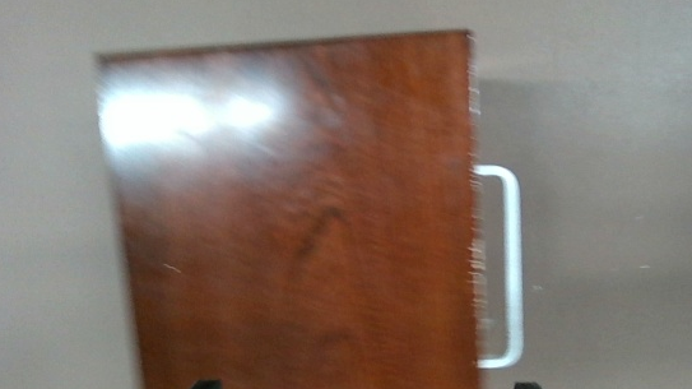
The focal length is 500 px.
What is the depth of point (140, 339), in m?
0.36
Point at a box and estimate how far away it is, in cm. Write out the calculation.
Pixel: (293, 255)
Edge pixels: (127, 277), (478, 267)
Size in pixels = √((478 - 127)² + (277 - 267)²) = 351 px
Real size ≈ 25.2 cm
Distance from the camera = focal length × real size / size in pixels = 500 × 25.2 / 351 = 35.9 cm
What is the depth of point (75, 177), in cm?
57.0
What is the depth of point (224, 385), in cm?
36.3
